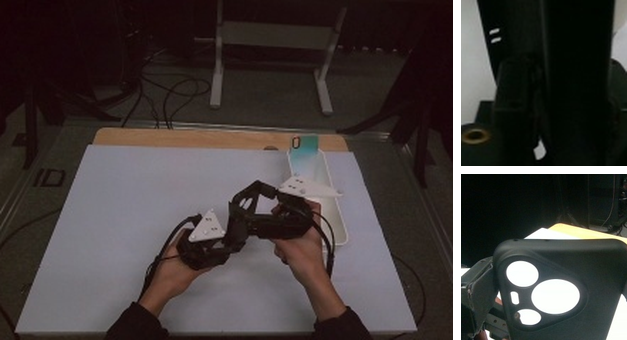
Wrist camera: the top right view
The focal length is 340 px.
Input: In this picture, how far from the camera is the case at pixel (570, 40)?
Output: About 58 mm.
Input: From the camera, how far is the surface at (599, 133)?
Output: About 72 mm.
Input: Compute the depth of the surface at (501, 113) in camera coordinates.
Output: About 76 mm.
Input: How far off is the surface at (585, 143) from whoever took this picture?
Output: About 72 mm.
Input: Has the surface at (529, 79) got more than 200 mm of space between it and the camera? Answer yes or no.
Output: No.
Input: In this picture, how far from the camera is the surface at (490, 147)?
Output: About 68 mm.
